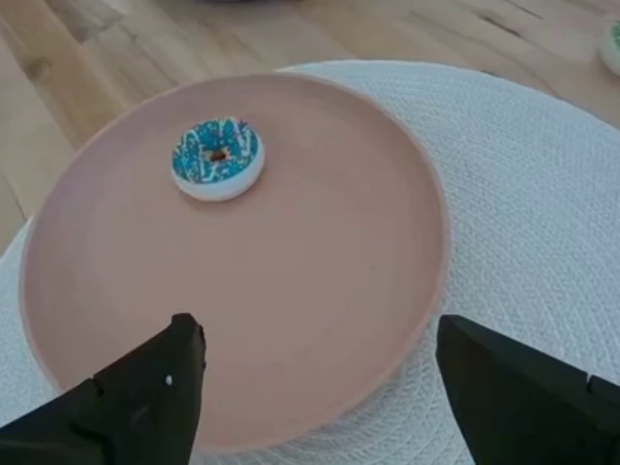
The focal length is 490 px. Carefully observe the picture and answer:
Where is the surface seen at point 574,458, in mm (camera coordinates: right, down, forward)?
(35, 30, 66)

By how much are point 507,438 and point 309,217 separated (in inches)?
6.63

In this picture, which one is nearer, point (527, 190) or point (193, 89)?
point (527, 190)

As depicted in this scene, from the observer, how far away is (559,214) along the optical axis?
23.7 cm

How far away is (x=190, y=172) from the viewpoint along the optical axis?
243mm

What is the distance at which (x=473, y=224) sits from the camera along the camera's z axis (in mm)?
238

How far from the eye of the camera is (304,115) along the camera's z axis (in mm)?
266

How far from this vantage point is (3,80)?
0.333m

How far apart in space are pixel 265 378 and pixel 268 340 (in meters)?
0.017

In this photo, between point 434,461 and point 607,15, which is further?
point 607,15

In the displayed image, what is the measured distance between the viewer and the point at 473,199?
24.6 centimetres

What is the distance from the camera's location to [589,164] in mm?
250

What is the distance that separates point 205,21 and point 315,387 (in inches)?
10.54

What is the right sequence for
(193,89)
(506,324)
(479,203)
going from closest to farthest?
(506,324)
(479,203)
(193,89)

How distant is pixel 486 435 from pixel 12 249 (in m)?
0.257

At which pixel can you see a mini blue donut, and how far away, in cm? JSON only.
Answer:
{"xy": [217, 155], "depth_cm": 24.7}

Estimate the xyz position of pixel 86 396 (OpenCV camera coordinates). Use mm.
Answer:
(-32, 23, 66)

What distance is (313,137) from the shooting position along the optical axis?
26.1 cm
